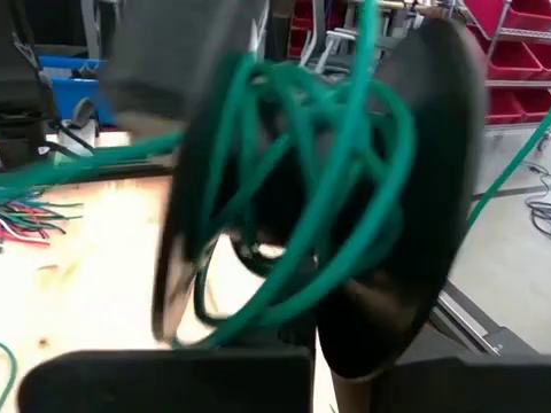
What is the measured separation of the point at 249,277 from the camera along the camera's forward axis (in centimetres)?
38.5

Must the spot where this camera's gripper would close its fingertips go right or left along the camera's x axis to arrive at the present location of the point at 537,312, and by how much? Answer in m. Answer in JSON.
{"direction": "right", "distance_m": 1.066}

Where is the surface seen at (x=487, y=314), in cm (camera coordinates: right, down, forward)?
(84.5, 43.3, 144.7)

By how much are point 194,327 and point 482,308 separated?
1.51m

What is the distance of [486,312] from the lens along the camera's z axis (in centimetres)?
145.9

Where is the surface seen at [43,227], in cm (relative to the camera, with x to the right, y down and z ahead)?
(-25.9, 2.4, 41.6)

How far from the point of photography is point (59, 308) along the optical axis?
0.33 meters

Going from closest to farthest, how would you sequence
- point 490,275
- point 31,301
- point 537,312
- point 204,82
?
1. point 204,82
2. point 31,301
3. point 537,312
4. point 490,275

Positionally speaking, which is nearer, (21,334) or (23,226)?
(21,334)

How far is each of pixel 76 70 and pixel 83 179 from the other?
1531mm

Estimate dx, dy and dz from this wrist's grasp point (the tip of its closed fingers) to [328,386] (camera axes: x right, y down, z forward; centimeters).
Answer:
(2.9, 12.1, 17.8)

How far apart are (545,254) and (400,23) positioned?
7.860 feet

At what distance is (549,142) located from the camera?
342.1 centimetres

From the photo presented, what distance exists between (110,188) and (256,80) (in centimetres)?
49.0

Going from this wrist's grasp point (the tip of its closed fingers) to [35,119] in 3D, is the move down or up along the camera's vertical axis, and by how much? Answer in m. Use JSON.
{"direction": "up", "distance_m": 0.124}

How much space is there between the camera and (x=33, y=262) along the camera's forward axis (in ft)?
1.22

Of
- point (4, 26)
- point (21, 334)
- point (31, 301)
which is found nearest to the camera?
point (21, 334)

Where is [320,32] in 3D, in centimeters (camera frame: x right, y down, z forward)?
(40.5, -155.1, 329.3)

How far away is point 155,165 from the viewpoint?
1.783ft

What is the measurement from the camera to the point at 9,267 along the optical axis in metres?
0.36

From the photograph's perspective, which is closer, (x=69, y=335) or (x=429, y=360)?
(x=429, y=360)

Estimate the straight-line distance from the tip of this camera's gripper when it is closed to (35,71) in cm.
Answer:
45.0

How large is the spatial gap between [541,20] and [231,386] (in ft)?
10.75

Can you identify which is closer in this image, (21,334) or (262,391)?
(262,391)

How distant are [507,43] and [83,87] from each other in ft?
9.06

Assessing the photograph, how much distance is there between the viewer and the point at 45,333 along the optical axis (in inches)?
11.97

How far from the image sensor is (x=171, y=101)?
65mm
